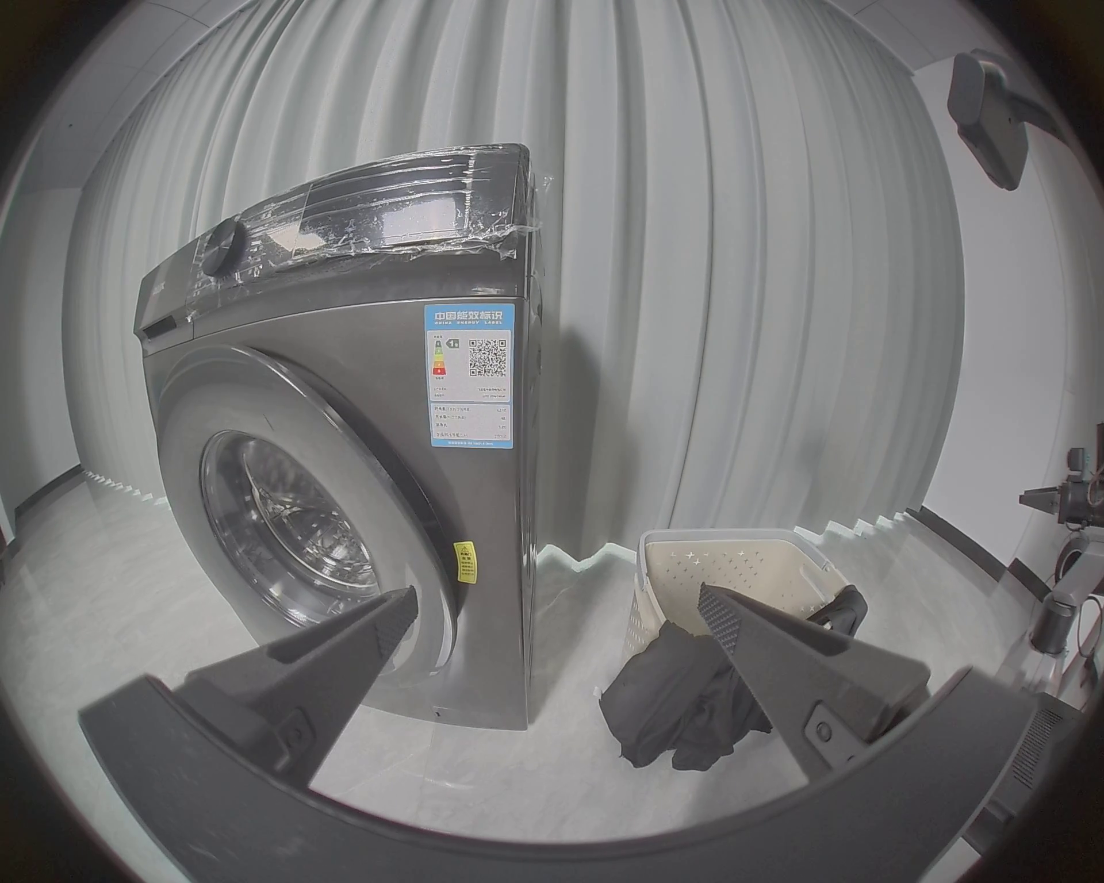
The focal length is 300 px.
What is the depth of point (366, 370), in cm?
21.3
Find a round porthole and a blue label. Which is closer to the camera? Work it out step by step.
Round porthole: at (288, 528), depth ≈ 38.3 cm
Blue label: at (469, 374), depth ≈ 21.7 cm
Compare the depths: 21.7 < 38.3
Answer: blue label
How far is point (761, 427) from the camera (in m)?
0.84
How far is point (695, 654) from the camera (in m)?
0.31
